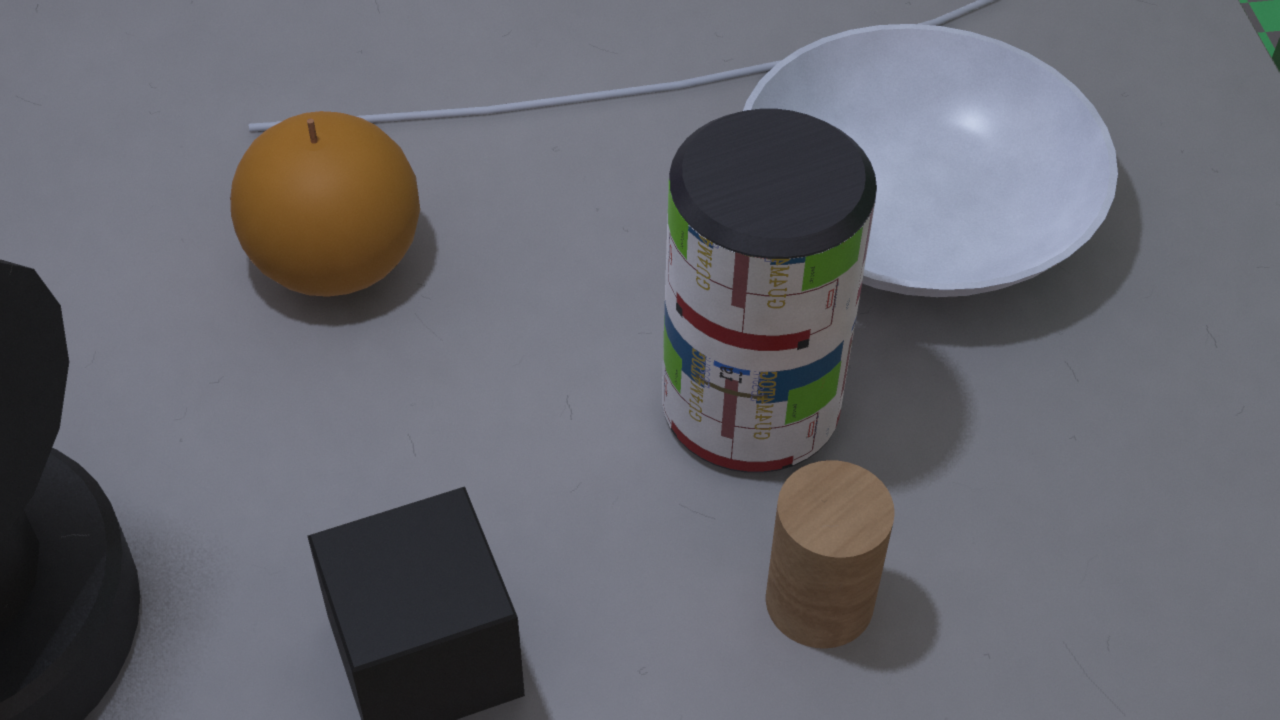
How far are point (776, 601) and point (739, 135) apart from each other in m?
0.154

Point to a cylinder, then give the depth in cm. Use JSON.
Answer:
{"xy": [828, 553], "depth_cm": 53.2}

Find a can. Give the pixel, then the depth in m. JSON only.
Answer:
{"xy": [762, 285], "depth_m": 0.537}

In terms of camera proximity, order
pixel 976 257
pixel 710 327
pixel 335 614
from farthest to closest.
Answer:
pixel 976 257 → pixel 710 327 → pixel 335 614

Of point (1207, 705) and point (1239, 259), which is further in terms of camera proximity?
point (1239, 259)

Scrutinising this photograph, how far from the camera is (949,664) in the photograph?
1.875 feet

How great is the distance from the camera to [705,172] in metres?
0.543

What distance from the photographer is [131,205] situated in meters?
0.700

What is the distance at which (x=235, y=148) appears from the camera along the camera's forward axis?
28.41 inches

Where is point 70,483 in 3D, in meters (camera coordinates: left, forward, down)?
(0.189, 0.571, 0.041)

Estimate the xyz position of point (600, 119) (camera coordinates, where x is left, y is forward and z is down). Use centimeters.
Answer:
(1.7, 73.5, -10.3)

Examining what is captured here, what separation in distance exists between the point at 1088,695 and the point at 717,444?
15.0 cm

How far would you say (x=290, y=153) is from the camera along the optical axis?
628 millimetres

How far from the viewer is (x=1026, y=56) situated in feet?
2.329

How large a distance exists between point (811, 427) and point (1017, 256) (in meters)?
0.130

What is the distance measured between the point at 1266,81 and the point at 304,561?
46.3cm

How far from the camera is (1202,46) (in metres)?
0.769

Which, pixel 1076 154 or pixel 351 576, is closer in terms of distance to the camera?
pixel 351 576

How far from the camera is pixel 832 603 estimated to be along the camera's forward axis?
1.812 feet
